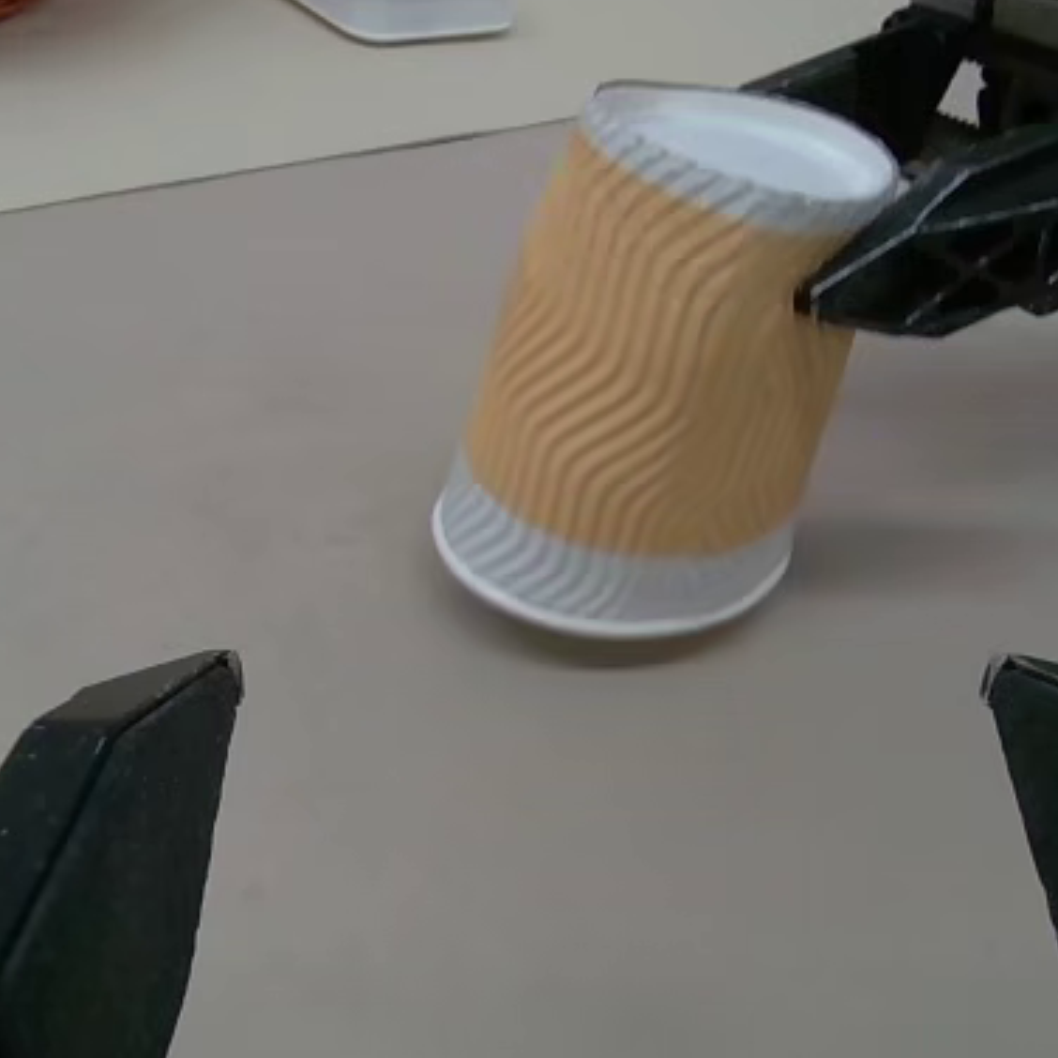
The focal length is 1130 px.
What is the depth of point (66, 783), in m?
0.072
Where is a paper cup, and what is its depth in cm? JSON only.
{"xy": [640, 448], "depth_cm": 19.7}
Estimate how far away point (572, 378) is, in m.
0.196
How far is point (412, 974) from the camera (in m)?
0.169
